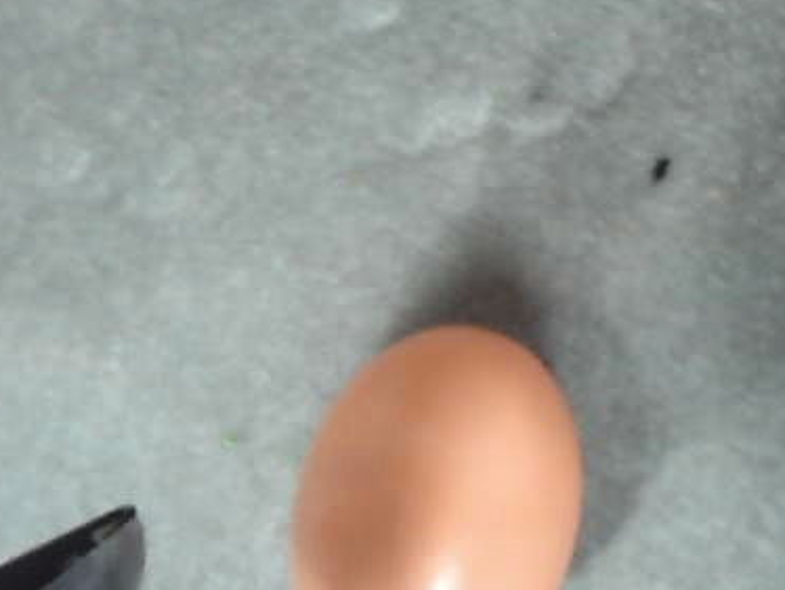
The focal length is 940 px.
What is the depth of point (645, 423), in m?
0.159
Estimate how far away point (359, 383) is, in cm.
13.8
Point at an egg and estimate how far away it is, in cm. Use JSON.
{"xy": [441, 479], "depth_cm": 12.9}
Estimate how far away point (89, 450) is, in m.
0.175
